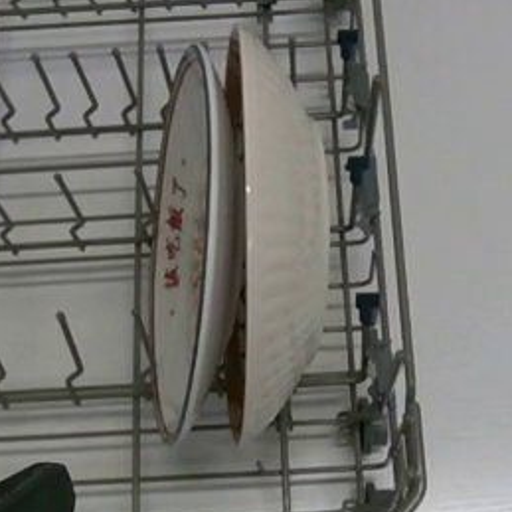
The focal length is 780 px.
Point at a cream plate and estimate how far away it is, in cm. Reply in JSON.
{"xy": [184, 170], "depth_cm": 46.1}
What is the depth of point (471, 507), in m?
0.48
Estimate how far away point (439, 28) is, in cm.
58.7
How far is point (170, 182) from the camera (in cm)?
47.6
